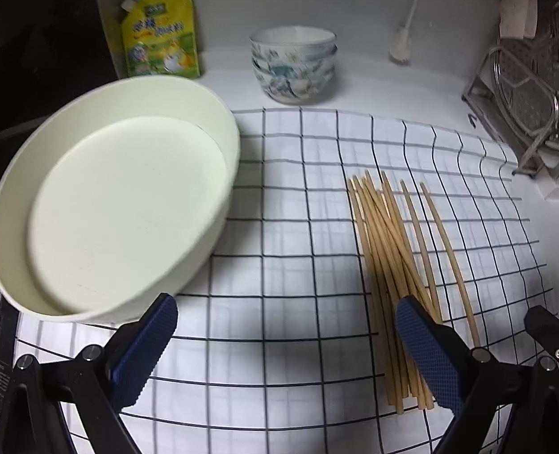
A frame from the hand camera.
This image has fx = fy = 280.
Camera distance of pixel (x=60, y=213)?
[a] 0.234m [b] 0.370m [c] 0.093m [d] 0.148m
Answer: a
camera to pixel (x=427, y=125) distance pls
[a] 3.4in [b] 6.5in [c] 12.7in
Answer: c
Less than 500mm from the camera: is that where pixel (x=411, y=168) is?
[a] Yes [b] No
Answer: a
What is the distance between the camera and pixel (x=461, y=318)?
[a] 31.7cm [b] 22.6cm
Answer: b
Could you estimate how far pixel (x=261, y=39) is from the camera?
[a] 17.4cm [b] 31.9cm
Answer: b
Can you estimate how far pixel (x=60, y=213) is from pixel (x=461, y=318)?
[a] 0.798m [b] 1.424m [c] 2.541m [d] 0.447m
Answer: d
